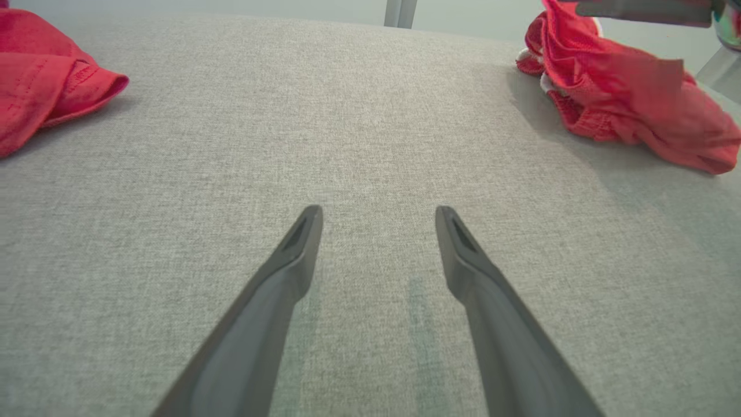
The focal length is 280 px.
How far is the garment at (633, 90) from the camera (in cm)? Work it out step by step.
Actual span ≈ 6.2 cm
Opposite edges: (607, 140), (653, 55)
Span in pixels = √((653 - 607)² + (140 - 55)²) = 97 px
Distance = focal length × actual span / span in pixels = 280 × 6.2 / 97 = 17.9 cm
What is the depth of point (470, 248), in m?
0.088
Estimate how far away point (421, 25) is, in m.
0.634
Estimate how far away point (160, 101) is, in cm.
17.8
